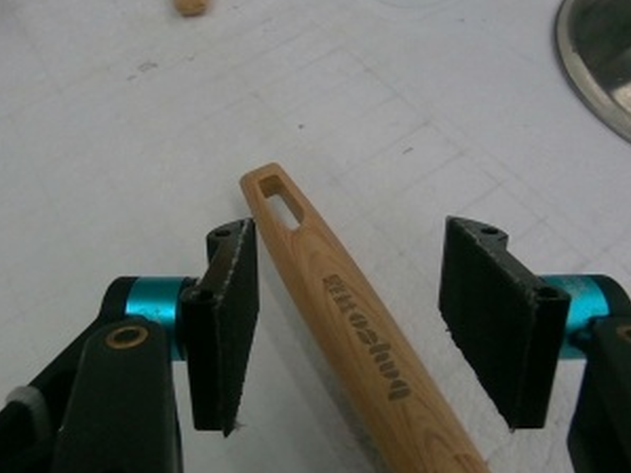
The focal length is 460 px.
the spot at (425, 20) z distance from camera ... 22 centimetres.
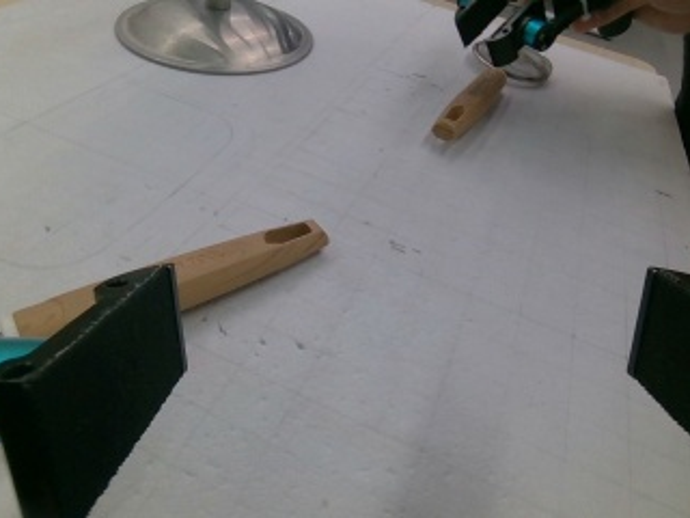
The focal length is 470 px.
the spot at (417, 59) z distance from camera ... 40 centimetres.
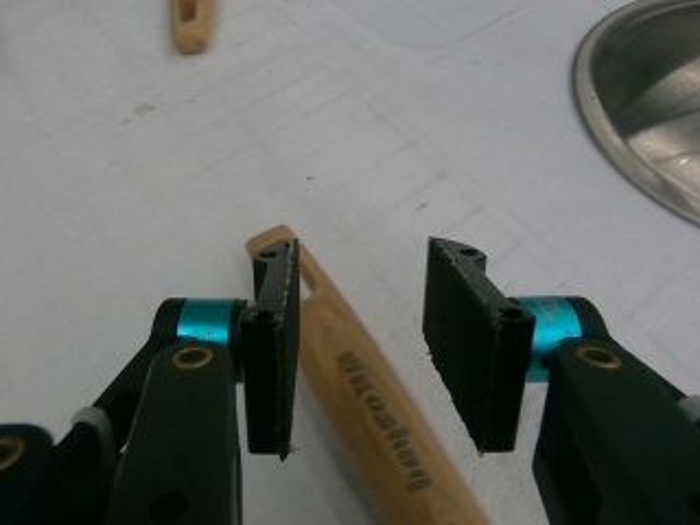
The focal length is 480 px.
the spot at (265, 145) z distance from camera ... 19 centimetres.
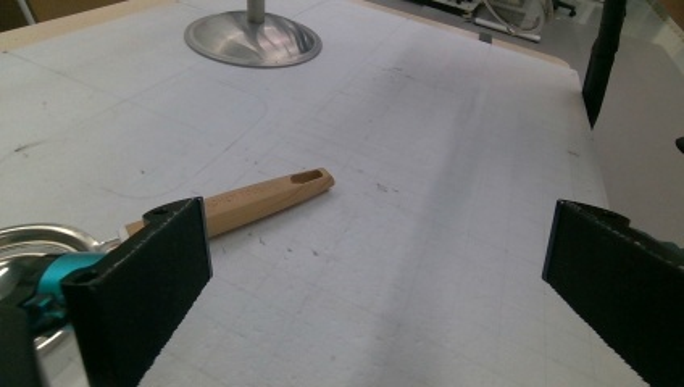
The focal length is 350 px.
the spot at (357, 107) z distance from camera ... 32 centimetres.
